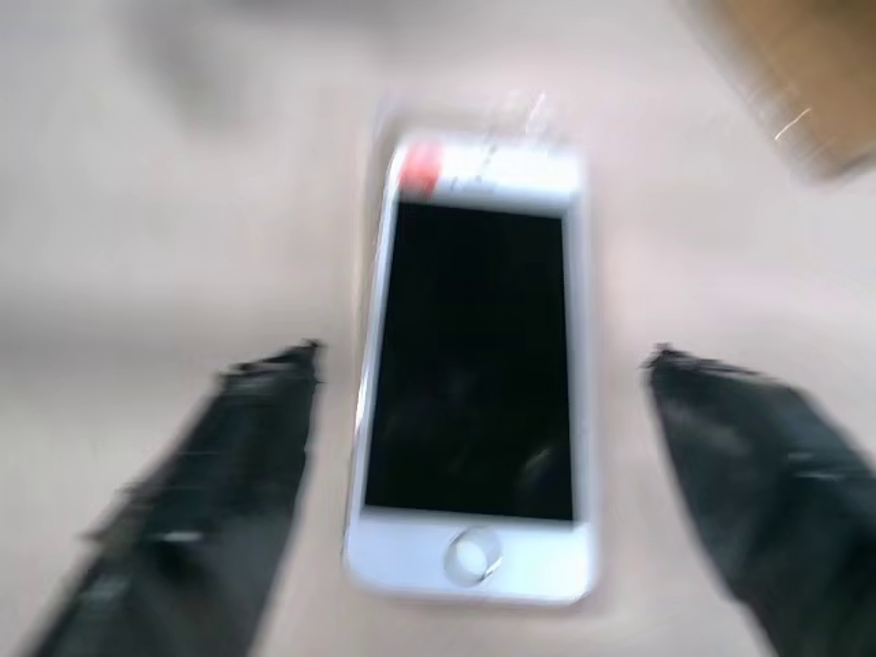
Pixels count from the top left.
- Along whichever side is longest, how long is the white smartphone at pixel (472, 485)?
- 133 millimeters.
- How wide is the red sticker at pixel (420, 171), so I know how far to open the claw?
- 11 millimeters.
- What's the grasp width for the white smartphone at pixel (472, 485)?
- 63 millimeters.
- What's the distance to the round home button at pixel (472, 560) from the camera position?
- 132 millimeters.
